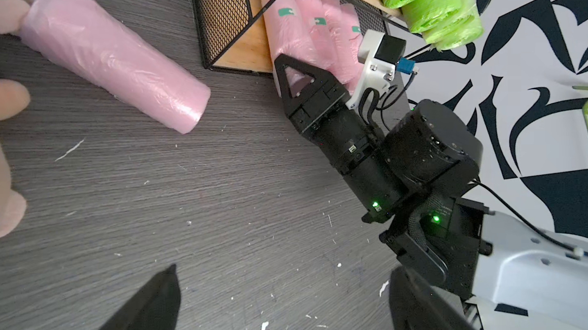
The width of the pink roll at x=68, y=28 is 4.9 centimeters.
